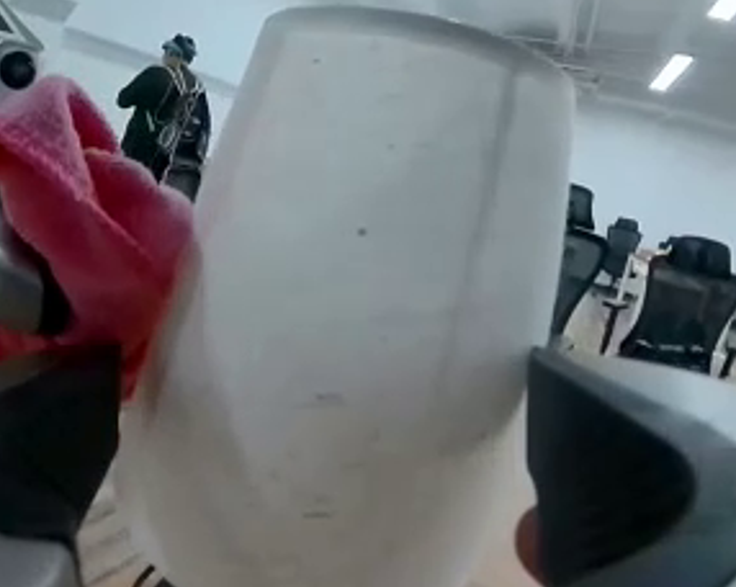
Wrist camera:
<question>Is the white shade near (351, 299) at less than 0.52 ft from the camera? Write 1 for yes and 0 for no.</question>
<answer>1</answer>
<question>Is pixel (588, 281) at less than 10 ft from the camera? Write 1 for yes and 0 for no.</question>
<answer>1</answer>
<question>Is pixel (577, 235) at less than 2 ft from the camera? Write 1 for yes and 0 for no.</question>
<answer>0</answer>
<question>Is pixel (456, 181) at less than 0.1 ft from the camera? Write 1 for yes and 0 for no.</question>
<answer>0</answer>
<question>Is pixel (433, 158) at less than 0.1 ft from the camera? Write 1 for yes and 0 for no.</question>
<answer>0</answer>
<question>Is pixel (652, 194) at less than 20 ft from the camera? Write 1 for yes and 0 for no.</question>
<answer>1</answer>
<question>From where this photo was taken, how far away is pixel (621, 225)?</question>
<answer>16.0 ft</answer>
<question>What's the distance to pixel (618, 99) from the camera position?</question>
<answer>14.3 ft</answer>
